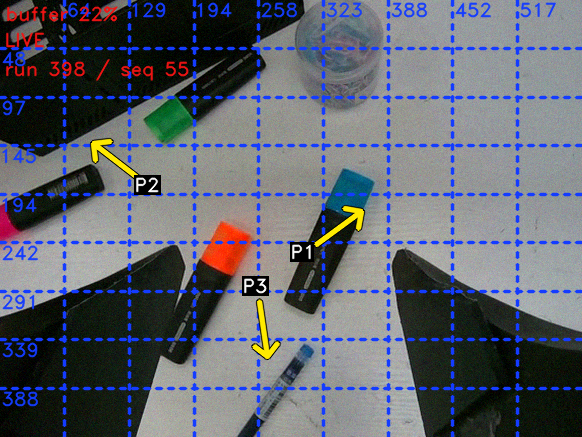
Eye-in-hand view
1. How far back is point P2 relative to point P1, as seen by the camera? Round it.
~5 cm.
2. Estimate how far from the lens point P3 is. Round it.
~29 cm.
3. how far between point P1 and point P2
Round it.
~23 cm.
